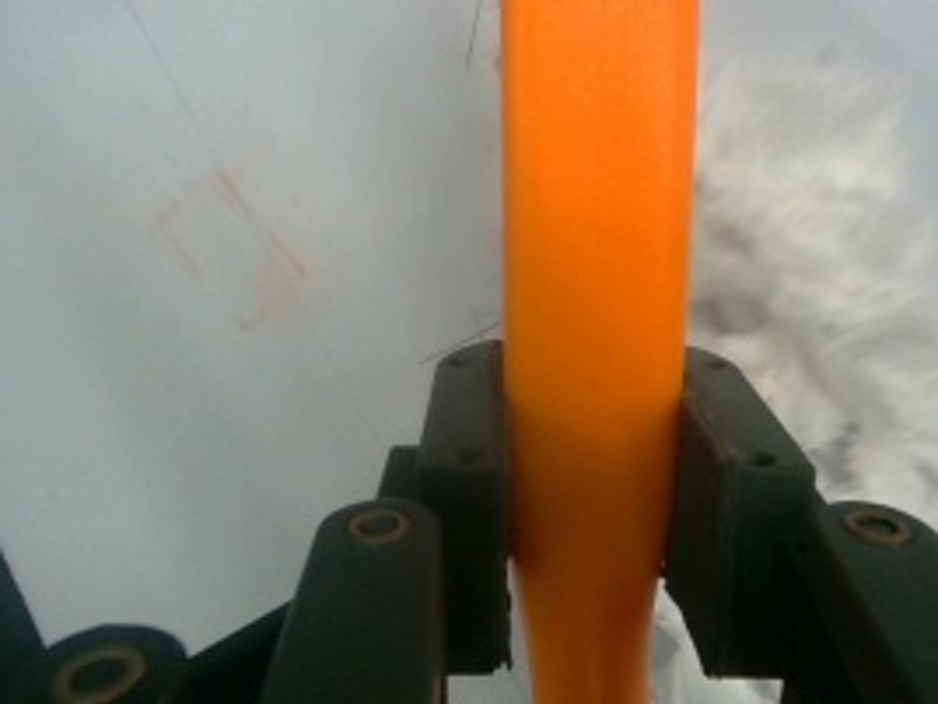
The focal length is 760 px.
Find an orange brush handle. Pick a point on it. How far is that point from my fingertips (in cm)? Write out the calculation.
Where the fingertips would meet: pixel (573, 407), depth ≈ 11.2 cm
Orange brush handle: pixel (600, 1), depth ≈ 7.9 cm
Forward = object depth − fingertip depth = 7.9 − 11.2 = -3.3 cm
Right of the fingertips ≈ 0.0 cm
Down from the fingertips ≈ -4.4 cm
Total distance = √(forward² + right² + down²) = √((-3.3)² + 0.0² + (-4.4)²) = 5.5 cm
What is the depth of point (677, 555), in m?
0.09
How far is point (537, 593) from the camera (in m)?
0.10
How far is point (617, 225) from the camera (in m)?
0.08
